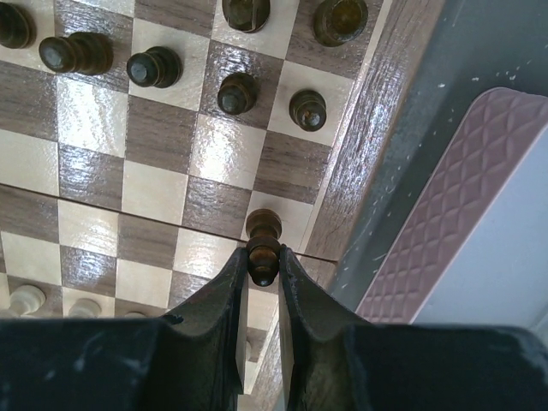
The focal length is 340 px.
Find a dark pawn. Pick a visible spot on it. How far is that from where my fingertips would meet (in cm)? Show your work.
Where the fingertips would meet: at (265, 253), depth ≈ 14.9 cm
Dark pawn: at (84, 53), depth ≈ 12.2 cm
Ahead = object depth − fingertip depth = 12.2 − 14.9 = -2.7 cm
Right of the fingertips ≈ -6.6 cm
Down from the fingertips ≈ -7.7 cm
Straight-line distance = √(ahead² + right² + down²) = √((-2.7)² + (-6.6)² + (-7.7)²) = 10.5 cm
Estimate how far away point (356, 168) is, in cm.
15.5
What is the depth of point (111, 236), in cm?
17.4
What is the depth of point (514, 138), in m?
0.13
